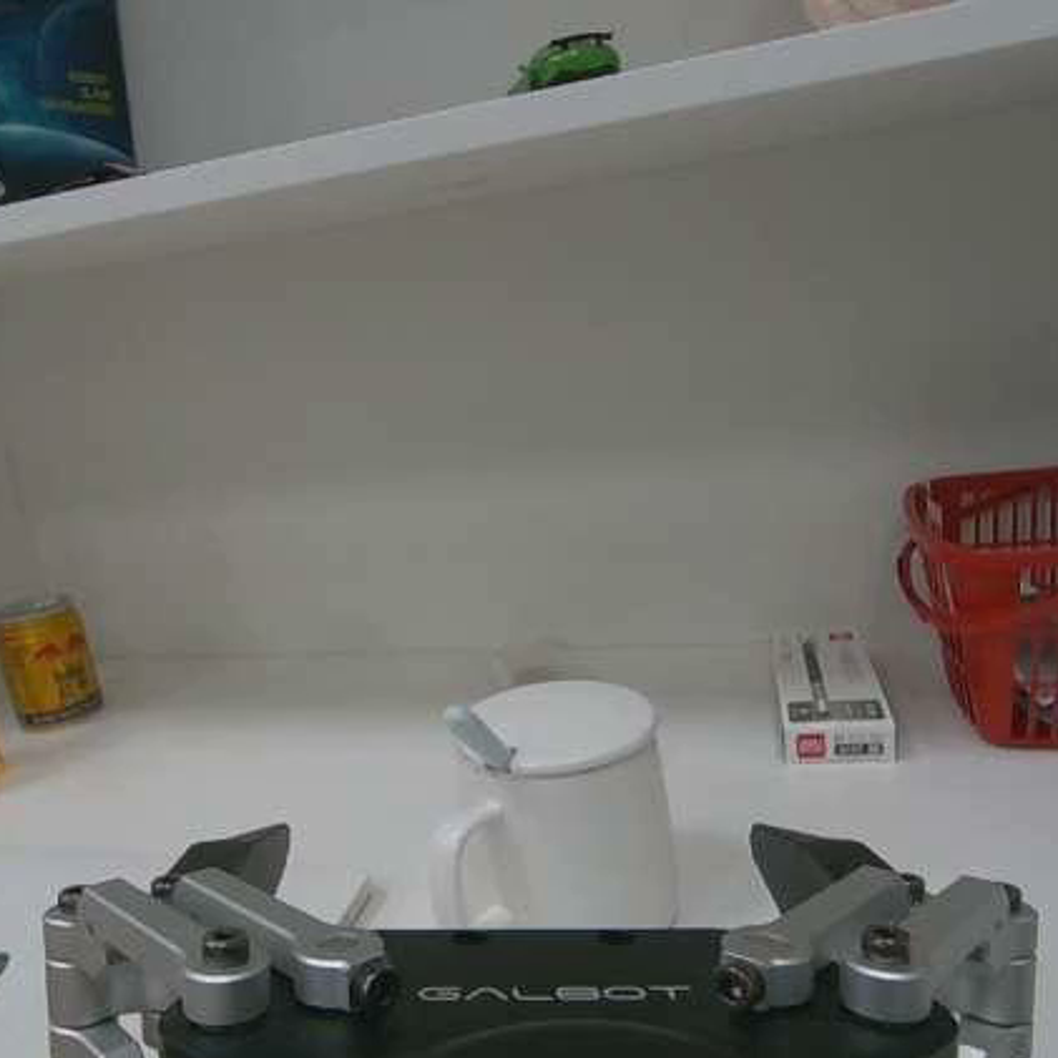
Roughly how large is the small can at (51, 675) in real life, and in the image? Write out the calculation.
Physical size ≈ 9.4 cm
Opposite edges: (28, 598), (64, 719)
Apparent size = sqrt((64 - 28)^2 + (719 - 598)^2) = 126 px
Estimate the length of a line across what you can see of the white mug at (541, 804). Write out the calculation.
Physical size ≈ 8.4 cm
Opposite edges: (461, 804), (667, 804)
Apparent size = 667 - 461 = 206 px
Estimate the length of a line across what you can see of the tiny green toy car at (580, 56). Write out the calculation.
Physical size ≈ 4.2 cm
Opposite edges: (521, 70), (615, 49)
Apparent size = sqrt((615 - 521)^2 + (70 - 49)^2) = 96 px
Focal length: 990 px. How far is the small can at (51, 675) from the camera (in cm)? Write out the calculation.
Depth = focal length * physical size / apparent size = 990 * 9.4 / 126 = 73.9 cm
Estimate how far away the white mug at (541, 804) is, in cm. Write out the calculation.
Depth = focal length * physical size / apparent size = 990 * 8.4 / 206 = 40.4 cm
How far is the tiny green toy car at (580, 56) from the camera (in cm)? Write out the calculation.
Depth = focal length * physical size / apparent size = 990 * 4.2 / 96 = 43.3 cm
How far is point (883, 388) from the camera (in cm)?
62.4
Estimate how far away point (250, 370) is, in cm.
75.0
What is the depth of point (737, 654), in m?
0.689
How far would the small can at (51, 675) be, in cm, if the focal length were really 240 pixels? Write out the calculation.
Depth = focal length * physical size / apparent size = 240 * 9.4 / 126 = 17.9 cm
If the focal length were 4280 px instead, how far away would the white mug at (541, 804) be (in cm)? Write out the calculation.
Depth = focal length * physical size / apparent size = 4280 * 8.4 / 206 = 174.5 cm
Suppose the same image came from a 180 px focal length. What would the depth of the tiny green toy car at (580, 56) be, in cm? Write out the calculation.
Depth = focal length * physical size / apparent size = 180 * 4.2 / 96 = 7.9 cm
